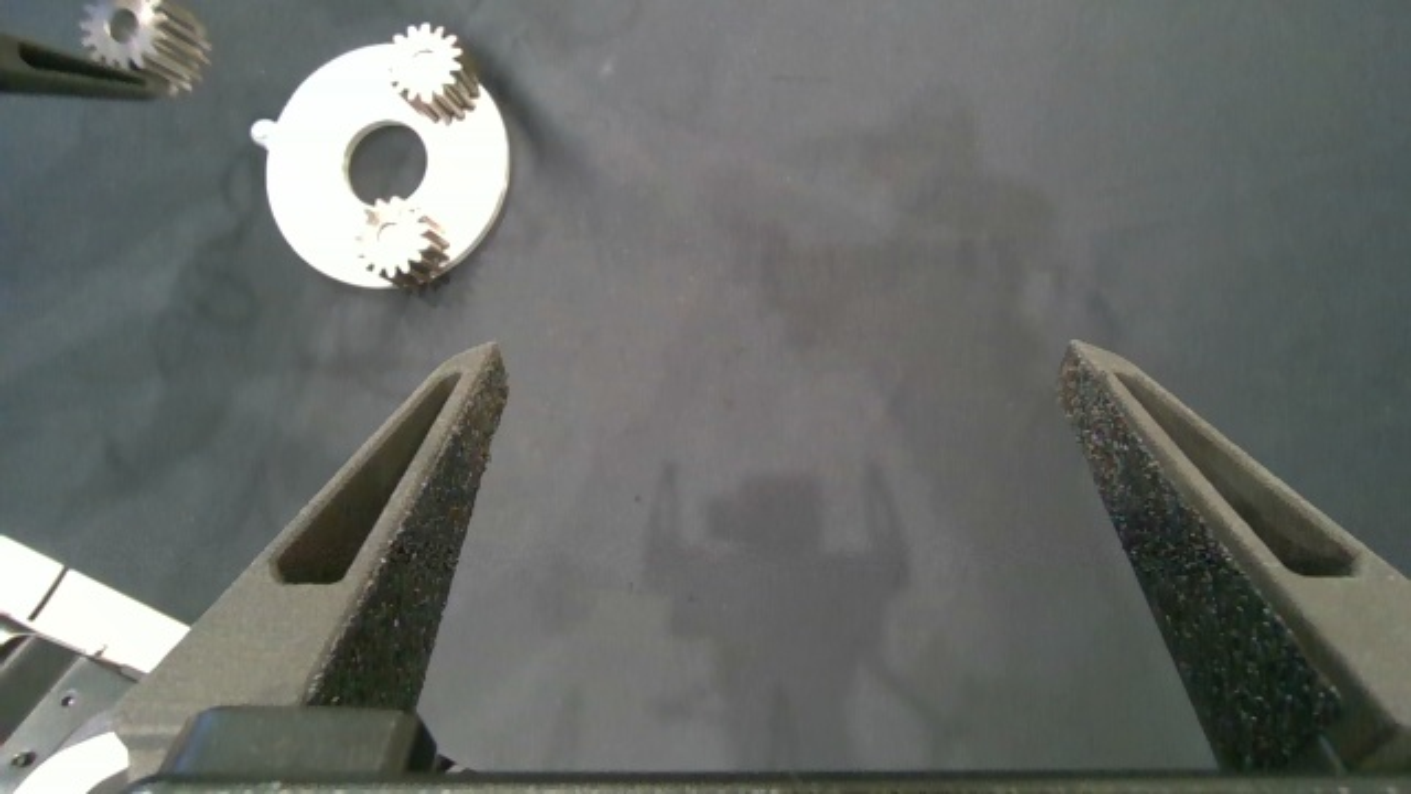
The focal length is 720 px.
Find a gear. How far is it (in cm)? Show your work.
Position in the image: (433, 69)
Endpoints: (406, 100), (459, 47)
Size in the image = √((459 − 406)² + (100 − 47)²) = 75 px
Real size ≈ 3.9 cm
Distance = focal length × real size ÷ size in the image = 720 × 3.9 ÷ 75 = 37.4 cm
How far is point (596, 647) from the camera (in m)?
0.37
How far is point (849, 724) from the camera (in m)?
0.36
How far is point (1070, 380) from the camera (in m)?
0.12
